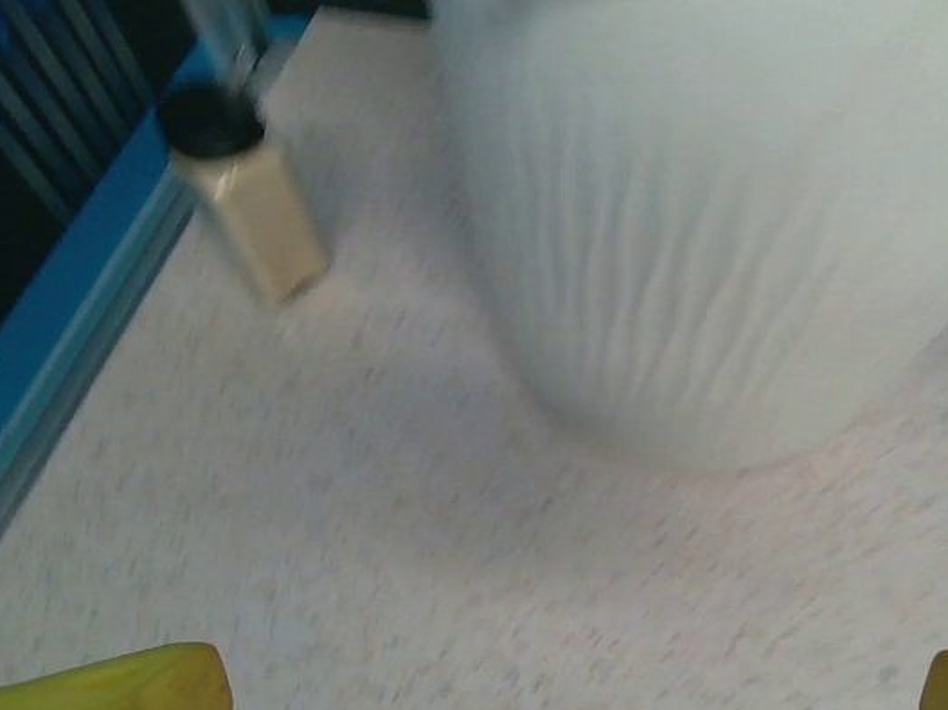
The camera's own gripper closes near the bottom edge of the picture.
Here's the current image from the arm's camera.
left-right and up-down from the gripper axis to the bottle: 152 millimetres to the left / 43 millimetres up
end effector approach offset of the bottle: 251 millimetres
